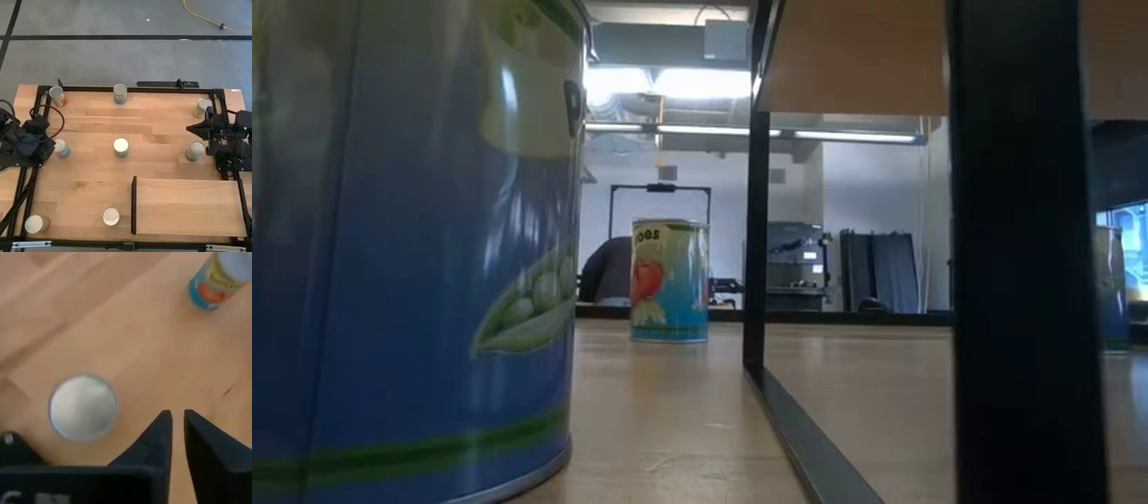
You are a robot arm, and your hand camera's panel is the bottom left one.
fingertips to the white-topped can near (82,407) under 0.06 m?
no
